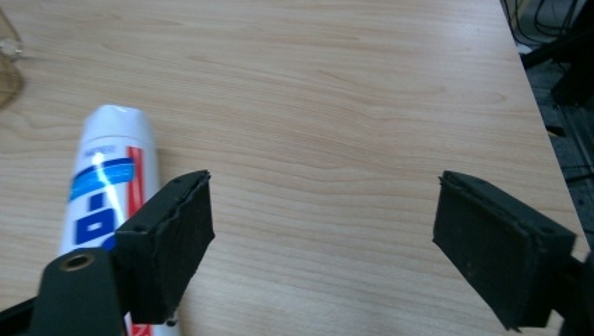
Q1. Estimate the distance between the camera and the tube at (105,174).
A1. 6 inches

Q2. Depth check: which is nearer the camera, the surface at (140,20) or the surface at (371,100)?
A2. the surface at (371,100)

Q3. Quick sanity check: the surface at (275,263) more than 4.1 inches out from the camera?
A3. yes

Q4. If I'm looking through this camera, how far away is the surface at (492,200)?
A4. 3 inches

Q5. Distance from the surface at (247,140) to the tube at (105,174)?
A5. 3 inches

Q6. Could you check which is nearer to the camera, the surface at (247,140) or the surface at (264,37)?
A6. the surface at (247,140)

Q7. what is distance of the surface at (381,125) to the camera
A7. 8 inches

